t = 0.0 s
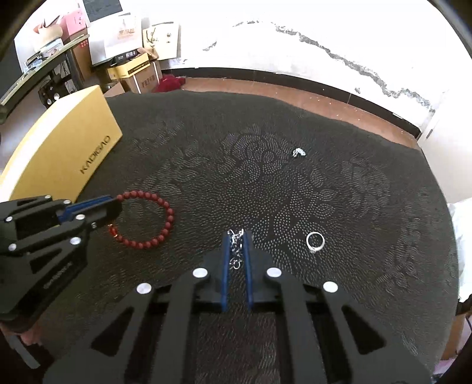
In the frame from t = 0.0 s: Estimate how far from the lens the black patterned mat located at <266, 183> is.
20.0 cm.
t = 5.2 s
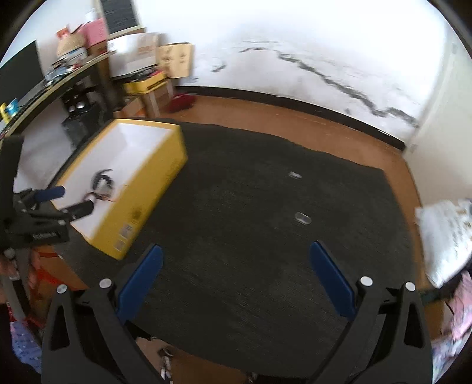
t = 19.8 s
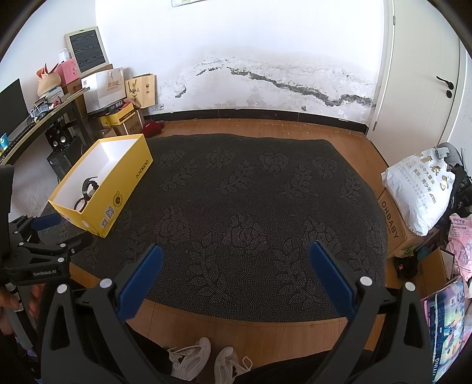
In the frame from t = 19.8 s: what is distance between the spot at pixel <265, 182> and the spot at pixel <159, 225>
28.2 cm.
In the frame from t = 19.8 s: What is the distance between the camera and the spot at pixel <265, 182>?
46.4 cm.
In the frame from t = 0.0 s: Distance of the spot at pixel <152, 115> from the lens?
28.8 cm.
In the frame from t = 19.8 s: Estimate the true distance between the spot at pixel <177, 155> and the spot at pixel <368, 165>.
143.7 cm.
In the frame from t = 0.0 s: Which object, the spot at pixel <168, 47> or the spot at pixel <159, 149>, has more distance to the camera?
The spot at pixel <168, 47>.
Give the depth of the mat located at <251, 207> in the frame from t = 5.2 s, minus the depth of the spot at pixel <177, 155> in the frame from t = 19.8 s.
-18.3 cm.
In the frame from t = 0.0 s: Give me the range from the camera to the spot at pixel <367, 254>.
15.0 cm.
